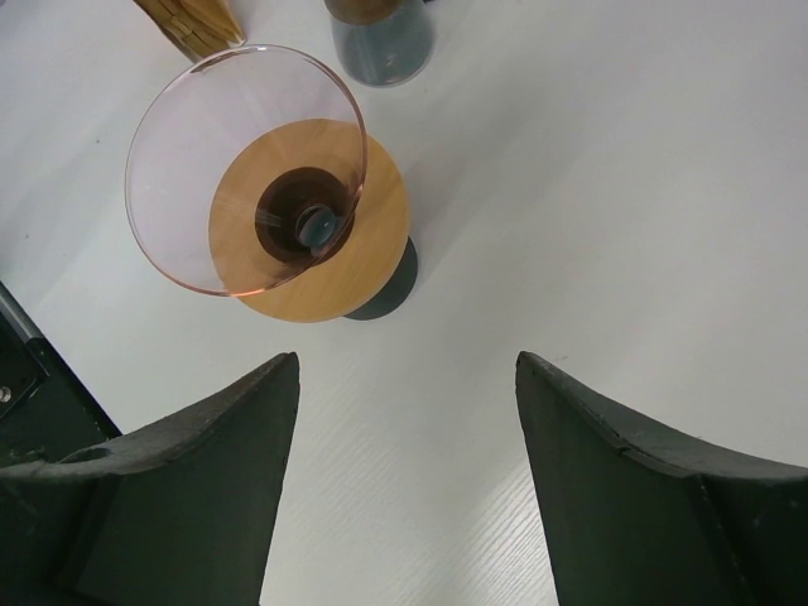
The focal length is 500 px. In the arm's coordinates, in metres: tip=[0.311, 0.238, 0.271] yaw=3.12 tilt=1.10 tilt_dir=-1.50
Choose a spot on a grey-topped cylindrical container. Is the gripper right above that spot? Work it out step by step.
Grey-topped cylindrical container: at (383, 37)
Going straight down, the gripper lands at: (463, 390)
Gap right in the picture ≈ -0.052 m
Gap up in the picture ≈ 0.274 m
Picture right, in the arm's axes = (cos(yaw), sin(yaw)) = (cos(3.12), sin(3.12)) = (-1.000, 0.022)
Picture up, in the arm's axes = (-sin(yaw), cos(yaw)) = (-0.022, -1.000)
Move = gap right × picture right + gap up × picture up = -0.052 × (-1.000, 0.022) + 0.274 × (-0.022, -1.000) = (0.046, -0.275) m
New position = tip + move = (0.311, 0.238) + (0.046, -0.275) = (0.357, -0.037) m
Length of the move = √(0.046² + (-0.275)²) = 0.279 m
Lined up (within 0.02 m)? 0.279 ≥ 0.02, so no
